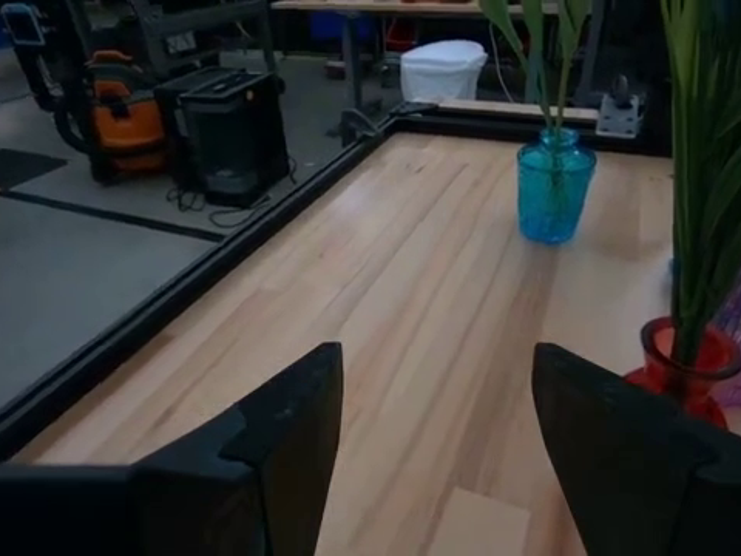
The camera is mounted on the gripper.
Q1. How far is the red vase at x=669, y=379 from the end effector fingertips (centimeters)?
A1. 13.3 cm from the fingertips.

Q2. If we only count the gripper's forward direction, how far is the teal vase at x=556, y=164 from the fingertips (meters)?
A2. About 0.349 m, forward only.

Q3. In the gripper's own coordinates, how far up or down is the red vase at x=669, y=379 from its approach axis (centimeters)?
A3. You'd move 4.9 cm down.

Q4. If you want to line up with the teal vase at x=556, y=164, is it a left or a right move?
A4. The answer is right.

